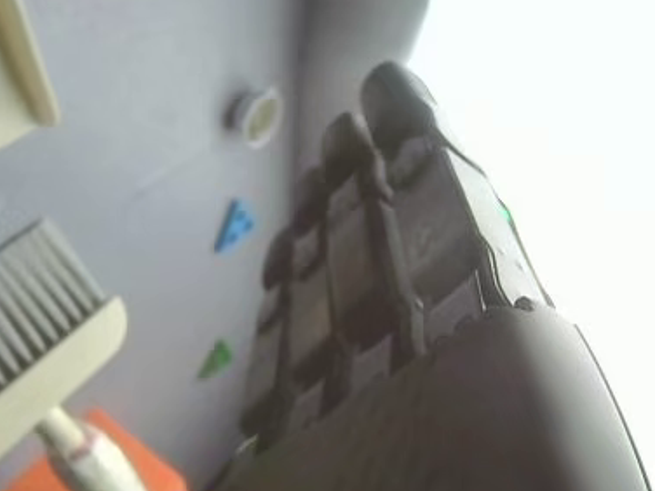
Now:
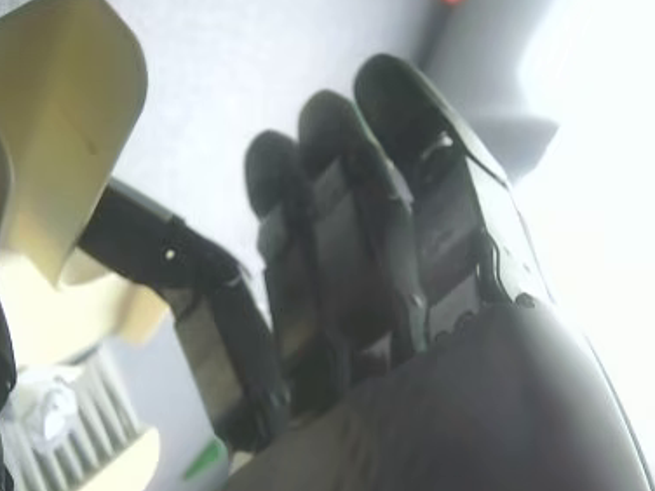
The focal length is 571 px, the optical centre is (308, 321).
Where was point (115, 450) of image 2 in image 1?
[83, 313]
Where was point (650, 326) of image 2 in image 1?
[585, 140]
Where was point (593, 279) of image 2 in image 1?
[521, 105]
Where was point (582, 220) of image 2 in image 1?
[493, 44]
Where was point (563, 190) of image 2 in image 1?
[468, 17]
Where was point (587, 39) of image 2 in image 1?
out of view
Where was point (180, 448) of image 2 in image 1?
[181, 343]
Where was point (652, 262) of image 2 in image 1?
[565, 69]
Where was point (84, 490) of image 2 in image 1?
[58, 345]
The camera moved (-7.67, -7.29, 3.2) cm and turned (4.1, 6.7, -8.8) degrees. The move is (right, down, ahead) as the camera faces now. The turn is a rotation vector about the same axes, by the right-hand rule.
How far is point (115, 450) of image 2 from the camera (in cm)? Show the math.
In image 1: (83, 313)
Lens distortion: small
Corrected for the turn = (83, 313) rotated by (-4.1, -6.7, 8.8) degrees = (3, 313)
Shift in y = 313 − 450 = -137 px
Pixels from centre = 313 − 321 = -8 px
Depth = (focal length × move down − pixels from centre × move ahead) / shift = (571 × (-7.29) − (-8) × 3.2) / (-137) = (-4162.59 − (-25.6)) / (-137) = -4136.99 / (-137) = 30.2 cm
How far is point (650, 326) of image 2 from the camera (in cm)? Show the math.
In image 1: (585, 140)
Lens distortion: small
Corrected for the turn = (585, 140) rotated by (-4.1, -6.7, 8.8) degrees = (522, 228)
Shift in x = 522 − 650 = -128 px
Pixels from centre = 522 − 308 = 214 px
Depth = (focal length × move right − pixels from centre × move ahead) / shift = (571 × (-7.67) − 214 × 3.2) / (-128) = (-4379.57 − 684.8) / (-128) = -5064.37 / (-128) = 39.6 cm
